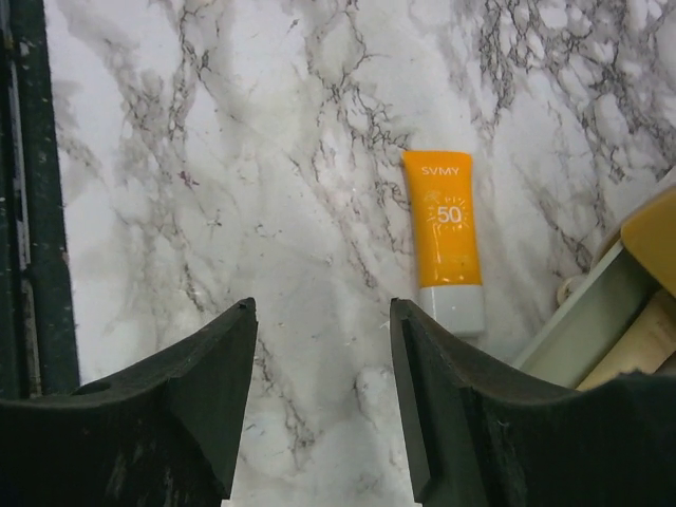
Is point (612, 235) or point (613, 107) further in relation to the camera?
point (613, 107)

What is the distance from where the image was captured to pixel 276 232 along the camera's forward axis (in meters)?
0.254

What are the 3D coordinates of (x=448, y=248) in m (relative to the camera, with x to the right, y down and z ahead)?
(0.061, -0.004, 0.236)

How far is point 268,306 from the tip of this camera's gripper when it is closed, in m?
0.101

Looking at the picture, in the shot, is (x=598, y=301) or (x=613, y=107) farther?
(x=613, y=107)

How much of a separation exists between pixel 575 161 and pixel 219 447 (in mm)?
280

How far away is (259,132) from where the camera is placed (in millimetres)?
270

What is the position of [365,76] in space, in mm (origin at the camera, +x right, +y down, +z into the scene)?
(17, -124, 285)

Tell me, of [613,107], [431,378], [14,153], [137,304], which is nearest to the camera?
[431,378]

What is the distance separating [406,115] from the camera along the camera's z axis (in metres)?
0.279

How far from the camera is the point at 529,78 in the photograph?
0.292 metres

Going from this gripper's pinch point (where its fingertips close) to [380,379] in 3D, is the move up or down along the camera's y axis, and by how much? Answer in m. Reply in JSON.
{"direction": "down", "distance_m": 0.051}

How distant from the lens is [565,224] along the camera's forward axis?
0.870 ft

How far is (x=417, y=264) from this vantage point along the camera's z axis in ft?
0.831

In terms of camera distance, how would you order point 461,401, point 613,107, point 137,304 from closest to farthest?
point 461,401 < point 137,304 < point 613,107

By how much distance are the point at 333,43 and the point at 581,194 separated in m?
0.198

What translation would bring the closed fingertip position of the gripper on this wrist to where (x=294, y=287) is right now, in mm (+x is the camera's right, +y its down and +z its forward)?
(-22, -1, 97)

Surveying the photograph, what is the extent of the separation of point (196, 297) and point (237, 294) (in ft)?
0.076

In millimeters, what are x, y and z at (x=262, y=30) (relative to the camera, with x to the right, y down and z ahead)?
(-56, -160, 290)

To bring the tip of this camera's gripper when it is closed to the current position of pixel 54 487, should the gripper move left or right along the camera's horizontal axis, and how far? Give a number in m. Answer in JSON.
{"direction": "left", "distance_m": 0.030}

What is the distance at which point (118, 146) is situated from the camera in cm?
26.3

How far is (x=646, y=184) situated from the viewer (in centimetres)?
27.6

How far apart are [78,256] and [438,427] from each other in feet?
0.786

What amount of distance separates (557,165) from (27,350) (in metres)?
0.345

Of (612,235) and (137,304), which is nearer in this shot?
(612,235)

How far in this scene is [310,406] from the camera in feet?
0.754

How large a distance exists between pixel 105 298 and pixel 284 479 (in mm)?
144
